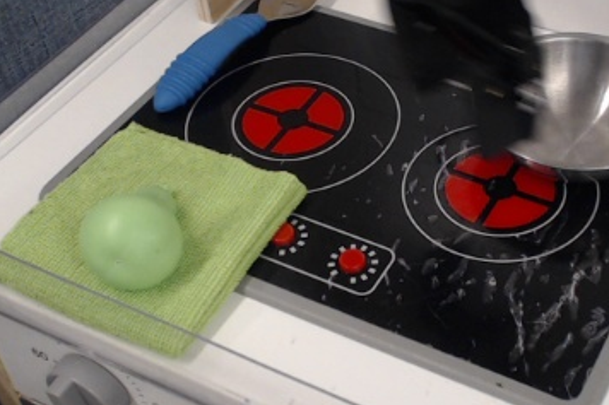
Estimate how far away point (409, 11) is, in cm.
43.4
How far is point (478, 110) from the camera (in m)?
0.398
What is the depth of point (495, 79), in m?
0.384
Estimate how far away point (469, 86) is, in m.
0.394
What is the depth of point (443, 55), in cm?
45.6
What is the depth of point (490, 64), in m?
0.379
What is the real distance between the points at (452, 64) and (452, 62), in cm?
0.1
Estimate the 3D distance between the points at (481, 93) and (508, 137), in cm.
3.7
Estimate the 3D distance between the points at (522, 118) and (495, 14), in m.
0.054
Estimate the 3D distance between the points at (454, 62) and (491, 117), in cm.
7.4
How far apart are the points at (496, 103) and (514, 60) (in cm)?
2.1
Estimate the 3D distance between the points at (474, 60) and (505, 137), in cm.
4.5
